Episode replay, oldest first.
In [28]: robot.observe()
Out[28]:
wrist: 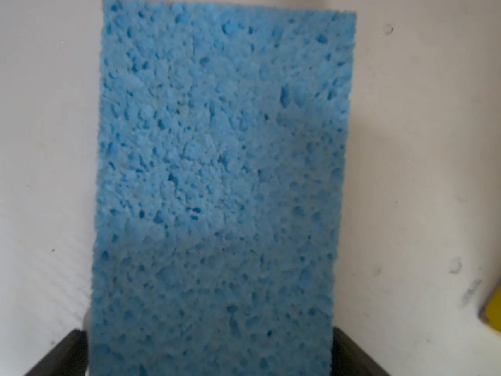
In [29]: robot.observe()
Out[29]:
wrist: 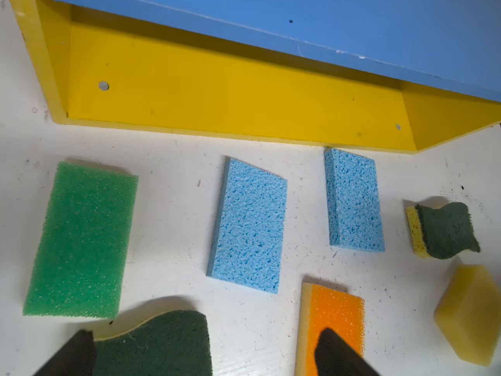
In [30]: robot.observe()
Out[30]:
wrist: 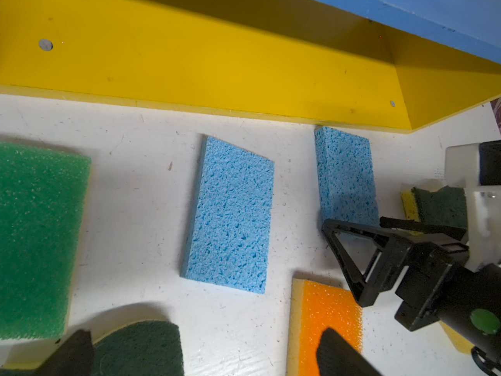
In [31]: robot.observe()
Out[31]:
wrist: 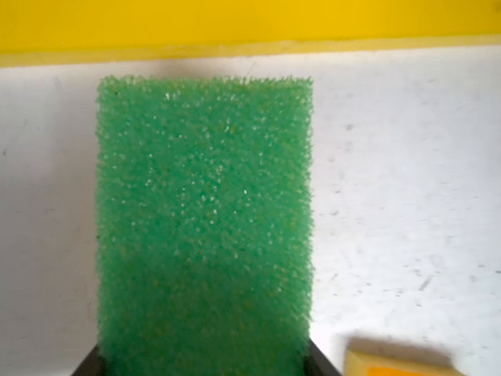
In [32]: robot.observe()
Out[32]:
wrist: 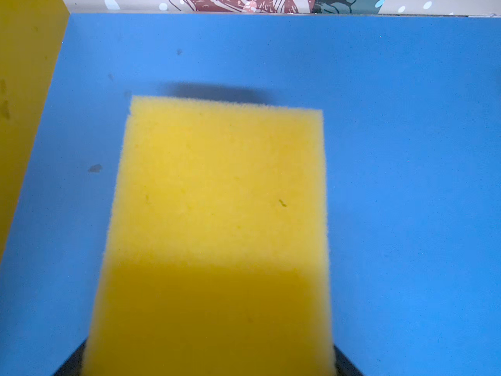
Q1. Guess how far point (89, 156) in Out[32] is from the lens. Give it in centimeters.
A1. The camera is 11.2 cm from point (89, 156) in Out[32].

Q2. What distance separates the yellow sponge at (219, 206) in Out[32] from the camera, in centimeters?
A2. Roughly 7.8 cm.

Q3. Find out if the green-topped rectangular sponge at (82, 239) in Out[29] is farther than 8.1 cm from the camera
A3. yes

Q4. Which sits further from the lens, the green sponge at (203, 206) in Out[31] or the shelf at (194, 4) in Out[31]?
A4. It would be the shelf.

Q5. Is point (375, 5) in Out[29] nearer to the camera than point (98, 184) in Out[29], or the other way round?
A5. point (98, 184) in Out[29]

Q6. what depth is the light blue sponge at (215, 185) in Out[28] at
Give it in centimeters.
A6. The depth is 7.7 cm.

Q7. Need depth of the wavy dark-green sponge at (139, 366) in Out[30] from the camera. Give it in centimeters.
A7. Roughly 16.0 cm.

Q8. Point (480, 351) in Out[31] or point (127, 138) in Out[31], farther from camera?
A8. It would be point (480, 351) in Out[31].

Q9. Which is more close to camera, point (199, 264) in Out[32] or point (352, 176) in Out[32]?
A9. Point (199, 264) in Out[32] is closest.

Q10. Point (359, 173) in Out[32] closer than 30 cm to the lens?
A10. yes

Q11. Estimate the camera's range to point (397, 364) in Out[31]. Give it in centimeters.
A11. That's 15.1 cm.

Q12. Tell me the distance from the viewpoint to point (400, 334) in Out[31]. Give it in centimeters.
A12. 16.4 cm.

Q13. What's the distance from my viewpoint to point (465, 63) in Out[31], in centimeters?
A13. Somewhere near 19.7 cm.

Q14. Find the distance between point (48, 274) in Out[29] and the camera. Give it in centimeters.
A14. 17.2 cm.

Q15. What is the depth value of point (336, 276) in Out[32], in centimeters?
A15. Around 11.2 cm.

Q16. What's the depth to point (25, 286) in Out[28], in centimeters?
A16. Maybe 8.2 cm.

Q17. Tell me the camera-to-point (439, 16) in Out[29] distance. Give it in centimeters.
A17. It's 28.8 cm away.

